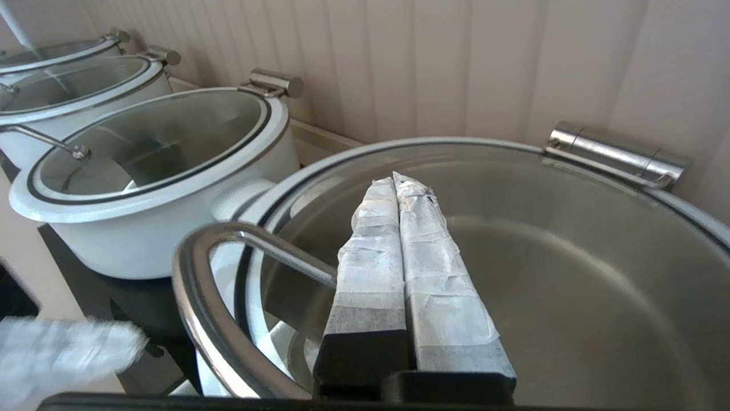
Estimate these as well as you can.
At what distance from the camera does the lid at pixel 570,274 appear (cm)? 32.5 centimeters.
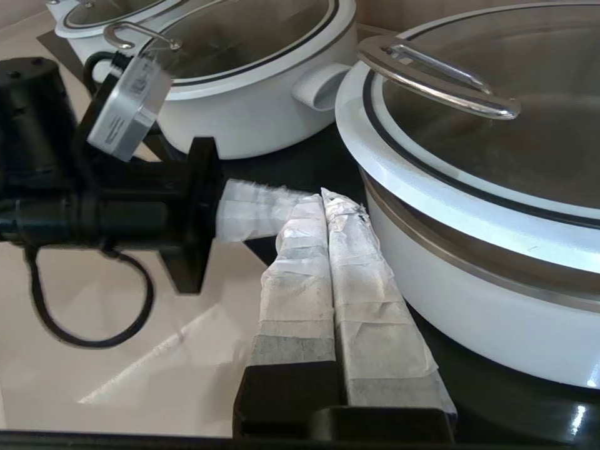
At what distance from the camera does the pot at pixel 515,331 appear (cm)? 23.8 centimeters.
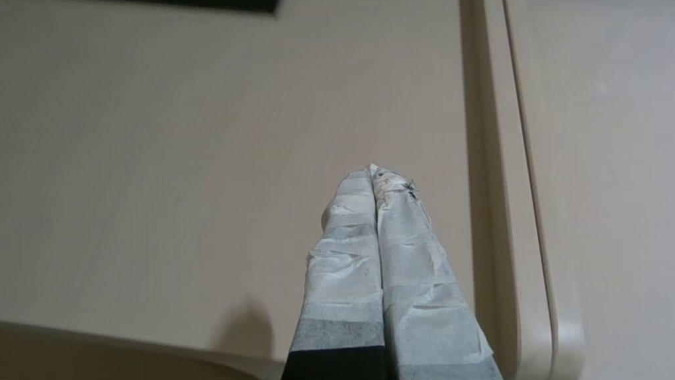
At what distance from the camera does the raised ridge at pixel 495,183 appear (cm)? 27.6 centimeters.
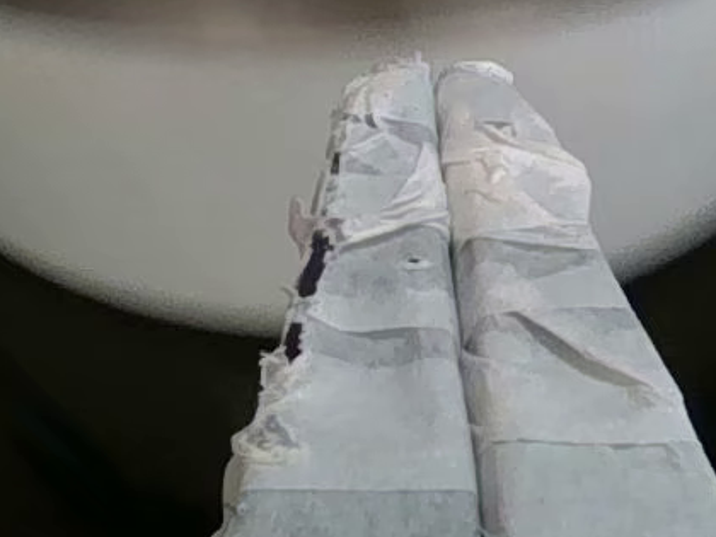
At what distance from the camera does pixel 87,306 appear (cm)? 28.5 centimeters.
